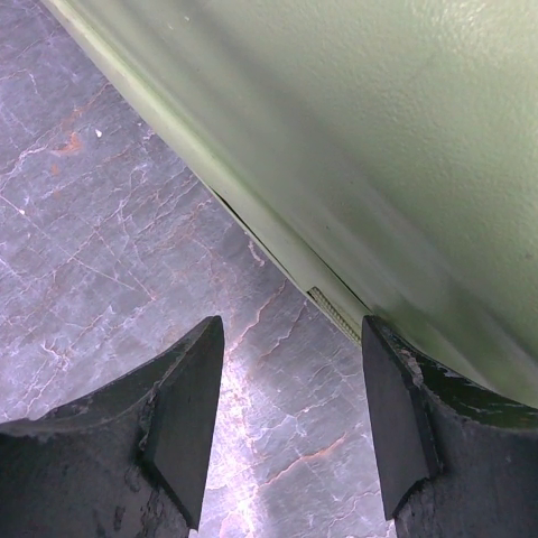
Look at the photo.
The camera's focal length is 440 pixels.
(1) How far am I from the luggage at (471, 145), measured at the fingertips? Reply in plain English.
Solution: Straight-line range from the fingertips to the luggage at (471, 145): 0.100 m.
